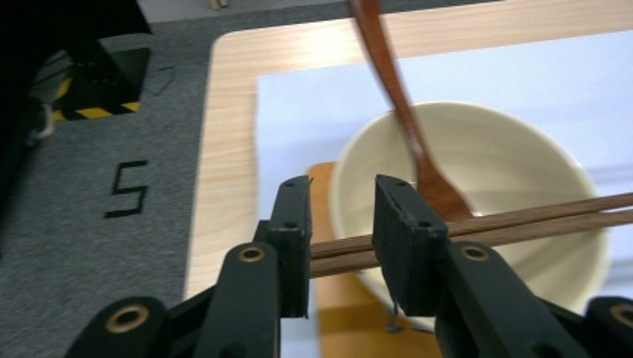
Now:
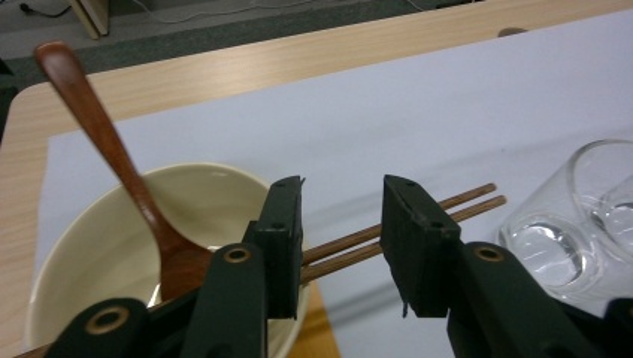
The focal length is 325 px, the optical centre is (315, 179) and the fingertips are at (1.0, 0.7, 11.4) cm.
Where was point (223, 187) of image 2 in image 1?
[474, 131]
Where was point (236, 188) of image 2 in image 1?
[489, 133]
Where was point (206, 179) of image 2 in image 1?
[462, 120]
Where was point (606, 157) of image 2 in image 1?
out of view
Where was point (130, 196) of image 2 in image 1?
[399, 123]
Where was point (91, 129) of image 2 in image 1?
[376, 57]
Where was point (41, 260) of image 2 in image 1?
[266, 179]
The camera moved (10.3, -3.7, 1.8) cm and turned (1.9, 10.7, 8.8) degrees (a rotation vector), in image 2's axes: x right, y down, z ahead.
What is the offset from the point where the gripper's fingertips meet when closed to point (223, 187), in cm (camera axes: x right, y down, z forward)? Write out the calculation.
In image 1: (474, 131)
Lens distortion: small
Without the rotation = (474, 131) rotated by (-1.9, -10.7, -8.8) degrees = (396, 127)
Shift in x = 396 - 223 = 173 px
Pixels from centre = 396 - 315 = 81 px
Depth = (focal length * move right - pixels from centre * move ahead) / shift = (325 * 10.3 - 81 * 1.8) / 173 = (3347.5 - 145.8) / 173 = 3201.7 / 173 = 18.5 cm
Right of the camera = (x - centre x) * depth / focal length = (223 - 315) * 18.5 / 325 = -5.2 cm
Down from the camera = (y - centre y) * depth / focal length = (187 - 179) * 18.5 / 325 = 0.5 cm
Offset = (right, down, depth) - fingertips = (-5.2, 0.5, 18.5) - (1.0, 0.7, 11.4) = (-6.2, -0.2, 7.1) cm
Between the fingers? no
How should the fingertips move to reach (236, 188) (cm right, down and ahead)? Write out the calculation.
In image 1: (489, 133)
Lens distortion: small
Without the rotation = (489, 133) rotated by (-1.9, -10.7, -8.8) degrees = (409, 127)
Shift in x = 409 - 236 = 173 px
Pixels from centre = 409 - 315 = 94 px
Depth = (focal length * move right - pixels from centre * move ahead) / shift = (325 * 10.3 - 94 * 1.8) / 173 = (3347.5 - 169.2) / 173 = 3178.3 / 173 = 18.4 cm
Right of the camera = (x - centre x) * depth / focal length = (236 - 315) * 18.4 / 325 = -4.5 cm
Down from the camera = (y - centre y) * depth / focal length = (188 - 179) * 18.4 / 325 = 0.5 cm
Offset = (right, down, depth) - fingertips = (-4.5, 0.5, 18.4) - (1.0, 0.7, 11.4) = (-5.5, -0.2, 7.0) cm
Between the fingers? no
